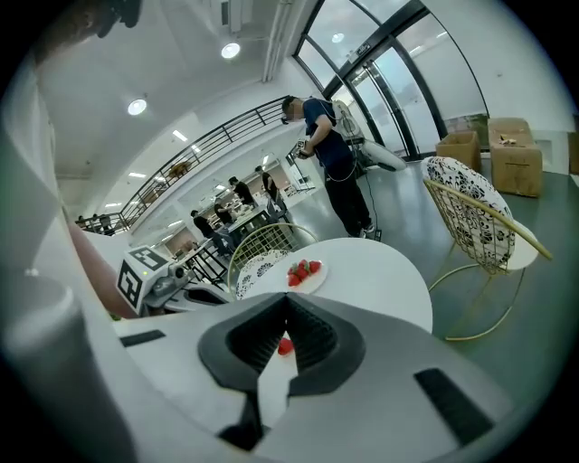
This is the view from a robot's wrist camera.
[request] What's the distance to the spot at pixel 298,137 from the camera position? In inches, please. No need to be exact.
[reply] 176
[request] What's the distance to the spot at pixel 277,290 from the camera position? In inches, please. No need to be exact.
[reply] 15
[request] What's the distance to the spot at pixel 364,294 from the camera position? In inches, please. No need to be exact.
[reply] 9
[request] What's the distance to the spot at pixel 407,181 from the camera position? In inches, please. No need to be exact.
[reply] 75
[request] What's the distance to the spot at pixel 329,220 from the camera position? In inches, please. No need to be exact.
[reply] 97
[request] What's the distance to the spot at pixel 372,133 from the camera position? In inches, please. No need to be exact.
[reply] 107
